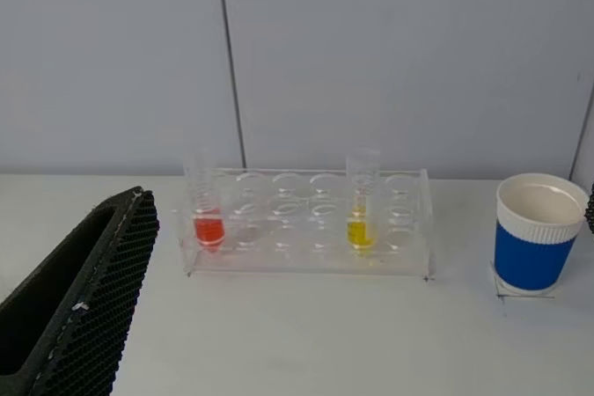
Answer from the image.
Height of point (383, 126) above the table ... 5.8 cm
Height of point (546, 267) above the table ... 3.9 cm
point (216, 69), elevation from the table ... 12.9 cm
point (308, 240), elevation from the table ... 1.5 cm
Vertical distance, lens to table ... 37.5 cm
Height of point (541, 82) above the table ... 11.1 cm
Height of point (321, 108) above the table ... 8.1 cm
